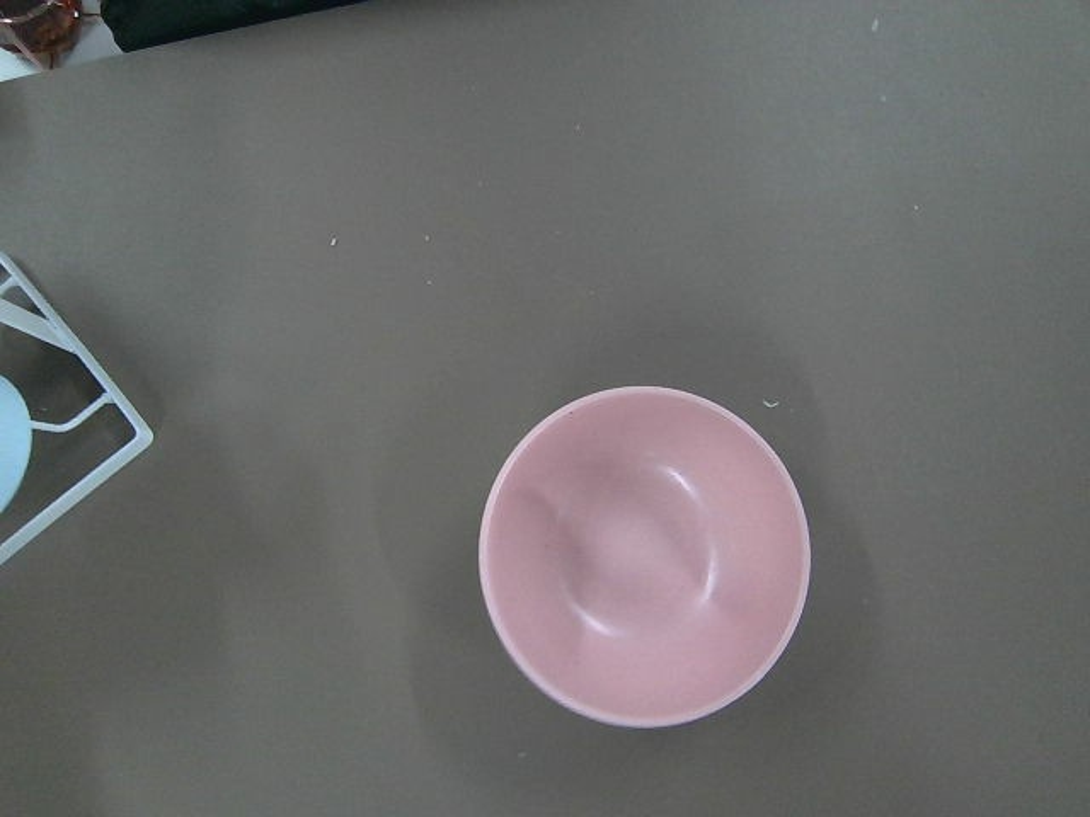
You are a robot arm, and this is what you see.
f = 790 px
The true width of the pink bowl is 0.13 m.
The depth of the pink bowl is 0.34 m.
